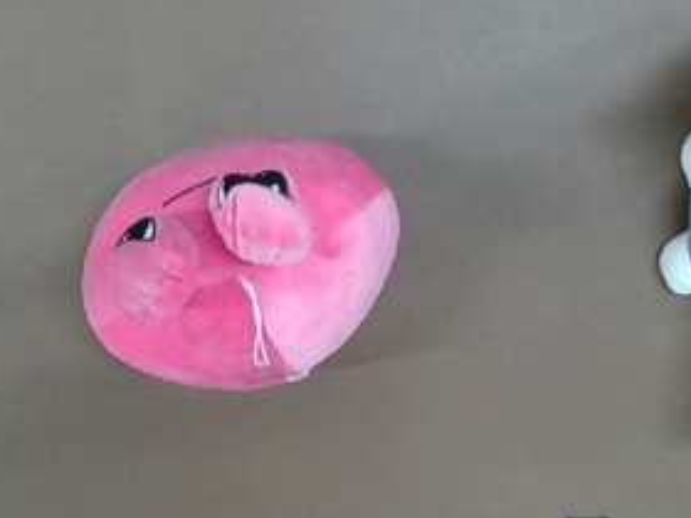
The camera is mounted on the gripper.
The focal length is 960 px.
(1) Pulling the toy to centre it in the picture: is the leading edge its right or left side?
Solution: Right.
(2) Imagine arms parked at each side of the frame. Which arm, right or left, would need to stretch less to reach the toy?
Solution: Left.
